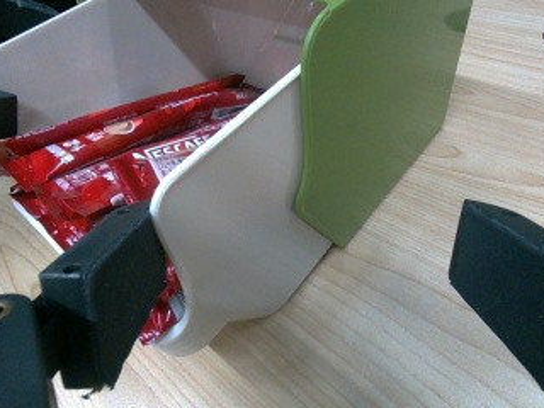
Ranking pixel <124, 391> and pixel <126, 339> by depth, the farther comes out as pixel <124, 391>.
Going straight from pixel <126, 339> to pixel <84, 315> covers 14 mm.
The image puts pixel <84, 315> at a depth of 63 mm.
For pixel <430, 322> versus pixel <318, 143>, closer to the camera is pixel <318, 143>.
The direct distance between pixel <430, 322> and pixel <17, 135> works out to 211 mm.
The z-distance from the camera to pixel <274, 238> is 137 mm.
